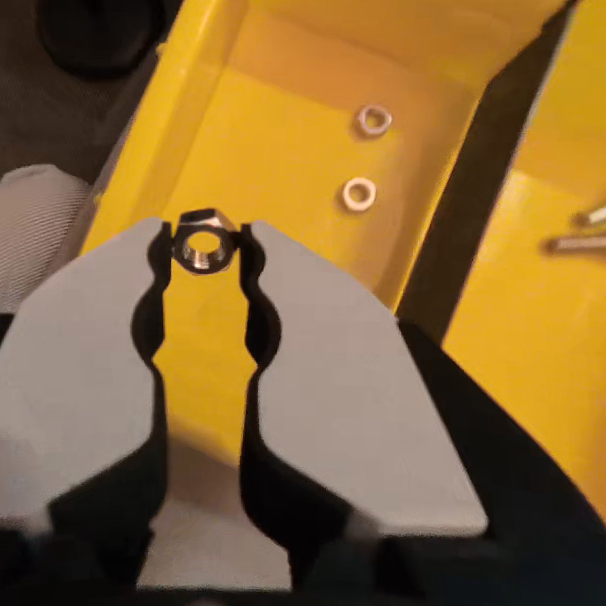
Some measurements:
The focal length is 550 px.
the point at 111,223 depth value (mm) = 229
camera range to the point at 359,329 (mm) = 98
the point at 507,547 depth value (mm) = 70
the point at 79,296–the point at 359,329 distance (mm) = 50
